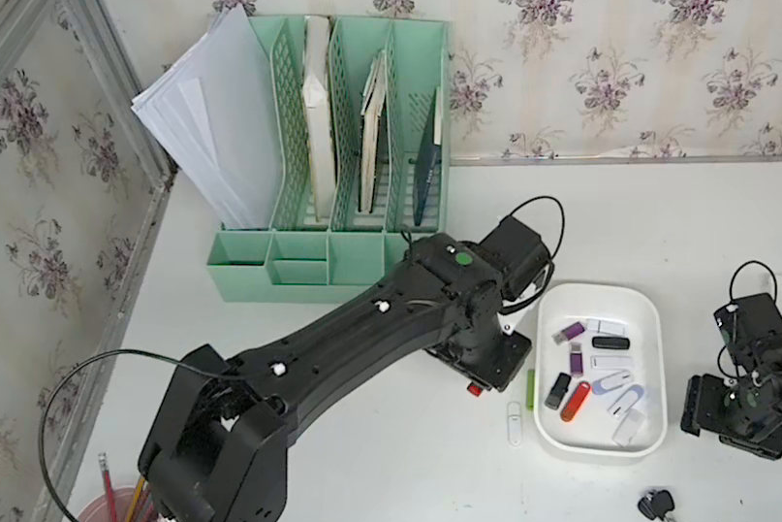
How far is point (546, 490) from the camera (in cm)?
87.7
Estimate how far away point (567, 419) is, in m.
0.928
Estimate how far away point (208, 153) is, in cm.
97.8
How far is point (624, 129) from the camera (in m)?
1.235
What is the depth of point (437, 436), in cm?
91.7
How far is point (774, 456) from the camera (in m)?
0.808
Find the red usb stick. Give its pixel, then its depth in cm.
(570, 408), 93.6 cm
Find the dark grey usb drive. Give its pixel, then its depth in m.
(560, 383), 0.955 m
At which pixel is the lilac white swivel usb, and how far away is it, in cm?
(601, 385), 95.6 cm
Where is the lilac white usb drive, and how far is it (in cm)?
(619, 407), 93.1 cm
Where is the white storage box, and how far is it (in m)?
(600, 376), 0.963 m
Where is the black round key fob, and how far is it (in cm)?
(660, 505), 83.2 cm
